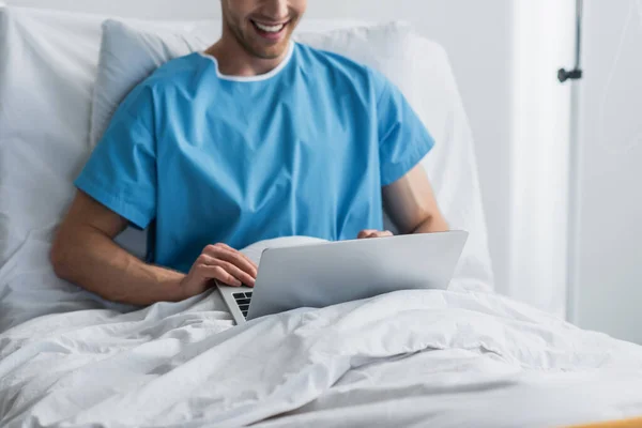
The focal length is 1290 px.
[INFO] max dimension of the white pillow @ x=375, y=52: 0.70 m.
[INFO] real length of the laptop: 0.32 m.
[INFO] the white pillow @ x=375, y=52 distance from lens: 2.29 m.
